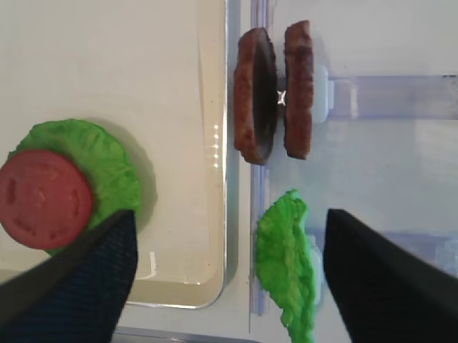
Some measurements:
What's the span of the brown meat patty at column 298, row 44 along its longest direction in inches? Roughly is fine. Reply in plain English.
Measured end to end, the brown meat patty at column 298, row 44 is approximately 3 in.

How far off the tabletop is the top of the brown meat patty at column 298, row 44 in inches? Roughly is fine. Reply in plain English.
The top of the brown meat patty at column 298, row 44 is 4 in above the tabletop.

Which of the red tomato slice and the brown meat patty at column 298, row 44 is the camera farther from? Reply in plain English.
Of the red tomato slice and the brown meat patty at column 298, row 44, the more remote from the camera is the red tomato slice.

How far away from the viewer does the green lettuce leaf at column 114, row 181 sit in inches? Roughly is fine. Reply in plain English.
The green lettuce leaf at column 114, row 181 lies at roughly 11 in from the camera.

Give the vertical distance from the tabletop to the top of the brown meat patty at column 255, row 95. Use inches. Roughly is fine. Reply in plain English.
Measured up from the tabletop, the highest point of the brown meat patty at column 255, row 95 is at 4 in.

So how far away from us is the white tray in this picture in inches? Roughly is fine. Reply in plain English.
The picture puts the white tray at a depth of 12 in.

